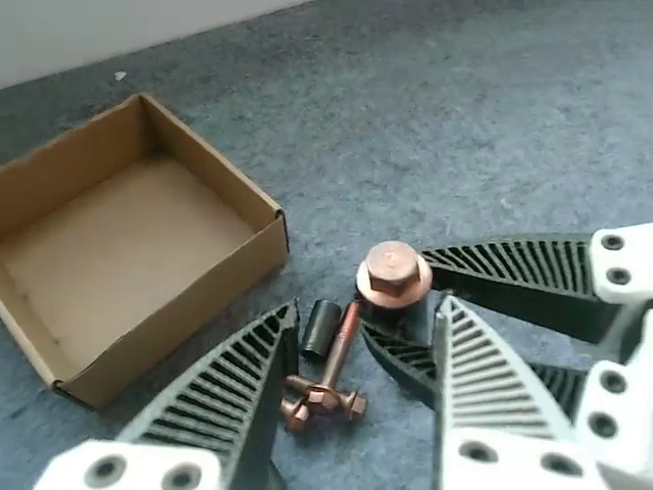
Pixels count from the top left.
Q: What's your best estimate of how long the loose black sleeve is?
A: 3.7 centimetres
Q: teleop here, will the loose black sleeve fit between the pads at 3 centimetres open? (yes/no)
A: Yes
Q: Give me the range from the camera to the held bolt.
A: 12.3 centimetres
